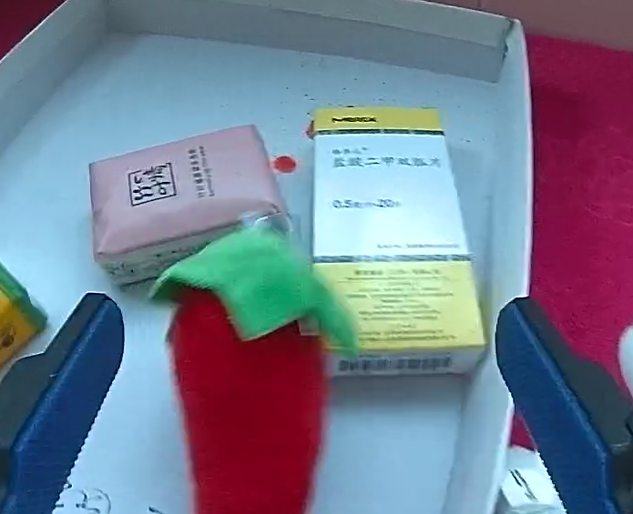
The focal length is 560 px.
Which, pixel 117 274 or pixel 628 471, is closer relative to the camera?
pixel 628 471

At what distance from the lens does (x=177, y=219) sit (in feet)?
0.64

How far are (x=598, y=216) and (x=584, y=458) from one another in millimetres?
176

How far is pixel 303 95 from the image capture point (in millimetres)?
274

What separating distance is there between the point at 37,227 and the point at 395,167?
157 mm

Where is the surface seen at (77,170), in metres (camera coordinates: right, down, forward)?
(-0.114, -0.039, 0.249)

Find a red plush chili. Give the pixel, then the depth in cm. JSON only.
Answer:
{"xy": [248, 436], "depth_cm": 13.9}

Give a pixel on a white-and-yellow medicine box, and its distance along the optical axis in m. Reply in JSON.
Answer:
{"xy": [389, 245], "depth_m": 0.192}

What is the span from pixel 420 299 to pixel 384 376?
30 mm

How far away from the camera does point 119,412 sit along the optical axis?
0.18 m

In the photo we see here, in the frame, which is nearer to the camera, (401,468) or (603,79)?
(401,468)

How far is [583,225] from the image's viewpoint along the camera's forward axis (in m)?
0.22

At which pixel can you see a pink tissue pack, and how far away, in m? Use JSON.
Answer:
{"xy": [184, 199], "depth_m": 0.197}

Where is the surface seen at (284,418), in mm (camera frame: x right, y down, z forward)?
(-8, 43, 144)

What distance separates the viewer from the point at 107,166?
0.21m

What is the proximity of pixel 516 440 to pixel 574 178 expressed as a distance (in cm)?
12.8

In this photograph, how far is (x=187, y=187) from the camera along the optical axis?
20.1cm

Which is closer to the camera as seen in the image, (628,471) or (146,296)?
(628,471)

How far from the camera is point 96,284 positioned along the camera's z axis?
8.35 inches

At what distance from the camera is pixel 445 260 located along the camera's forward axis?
0.615 ft

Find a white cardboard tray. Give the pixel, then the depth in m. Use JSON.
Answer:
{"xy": [25, 154], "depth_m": 0.257}
